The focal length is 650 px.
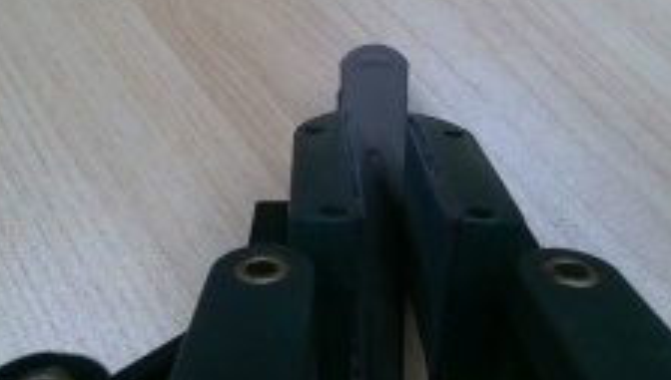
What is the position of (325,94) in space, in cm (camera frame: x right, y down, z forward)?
(-0.2, -1.9, 12.8)

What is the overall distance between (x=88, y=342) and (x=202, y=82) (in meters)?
0.054

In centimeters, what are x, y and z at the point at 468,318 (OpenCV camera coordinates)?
(1.6, 1.5, 7.8)

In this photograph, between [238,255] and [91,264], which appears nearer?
[238,255]

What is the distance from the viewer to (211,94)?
0.130m

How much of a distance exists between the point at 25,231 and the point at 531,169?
0.305 ft

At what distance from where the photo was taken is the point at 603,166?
117 mm

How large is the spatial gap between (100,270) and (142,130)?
29 millimetres

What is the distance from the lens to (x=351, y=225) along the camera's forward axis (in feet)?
0.247

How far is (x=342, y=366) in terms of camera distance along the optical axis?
8.0 centimetres

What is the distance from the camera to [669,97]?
0.122 metres

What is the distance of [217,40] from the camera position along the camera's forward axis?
5.38 inches

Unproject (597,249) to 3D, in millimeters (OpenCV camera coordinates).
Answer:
(44, 10, 110)

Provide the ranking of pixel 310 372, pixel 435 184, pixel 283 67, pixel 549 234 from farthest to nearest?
pixel 283 67 > pixel 549 234 > pixel 435 184 > pixel 310 372

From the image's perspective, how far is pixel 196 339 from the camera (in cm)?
6.1

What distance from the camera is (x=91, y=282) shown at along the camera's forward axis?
0.373 ft

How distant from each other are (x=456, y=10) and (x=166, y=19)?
6.3 cm

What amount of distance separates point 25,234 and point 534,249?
9.1 cm

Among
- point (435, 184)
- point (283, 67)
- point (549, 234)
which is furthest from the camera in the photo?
point (283, 67)

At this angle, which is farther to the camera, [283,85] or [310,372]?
[283,85]

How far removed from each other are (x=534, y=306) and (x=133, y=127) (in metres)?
0.089

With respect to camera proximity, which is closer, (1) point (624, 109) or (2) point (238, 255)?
(2) point (238, 255)

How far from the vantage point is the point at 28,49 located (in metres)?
0.140
